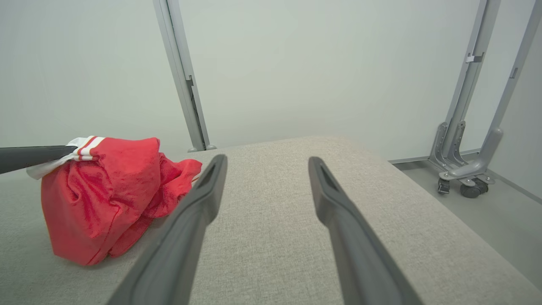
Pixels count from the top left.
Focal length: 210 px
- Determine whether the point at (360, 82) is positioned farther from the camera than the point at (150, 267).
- yes
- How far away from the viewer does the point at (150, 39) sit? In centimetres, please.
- 61.6 cm
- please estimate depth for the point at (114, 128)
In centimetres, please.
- 72.1 cm
